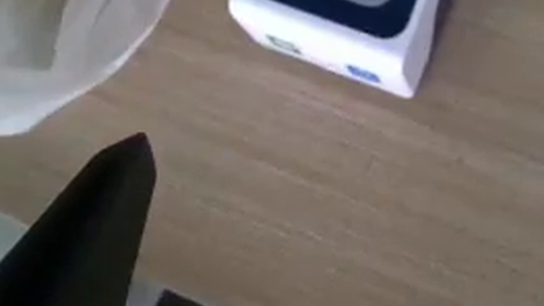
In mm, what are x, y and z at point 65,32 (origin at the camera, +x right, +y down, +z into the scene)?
(-110, -65, 386)

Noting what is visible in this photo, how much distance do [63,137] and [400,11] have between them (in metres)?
0.218

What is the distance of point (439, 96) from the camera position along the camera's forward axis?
13.64 inches

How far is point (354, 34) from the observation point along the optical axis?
0.305 meters

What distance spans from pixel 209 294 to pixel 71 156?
11.7 centimetres

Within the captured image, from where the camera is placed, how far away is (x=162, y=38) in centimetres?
40.1

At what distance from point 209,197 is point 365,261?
3.69 inches

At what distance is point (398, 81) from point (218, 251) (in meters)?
0.136

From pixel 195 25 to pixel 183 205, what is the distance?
102mm

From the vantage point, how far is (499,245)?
1.078ft

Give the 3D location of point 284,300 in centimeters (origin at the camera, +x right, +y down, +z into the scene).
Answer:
(0.8, 7.9, 36.1)

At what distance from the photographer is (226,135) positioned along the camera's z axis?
38.2 centimetres

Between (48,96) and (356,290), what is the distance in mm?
186

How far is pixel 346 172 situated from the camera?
1.174ft

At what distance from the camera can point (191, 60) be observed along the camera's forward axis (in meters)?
0.393

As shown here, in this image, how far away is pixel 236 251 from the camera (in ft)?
1.222

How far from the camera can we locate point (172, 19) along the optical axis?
15.74 inches

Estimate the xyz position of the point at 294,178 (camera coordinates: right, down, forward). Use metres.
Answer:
(0.014, 0.014, 0.367)
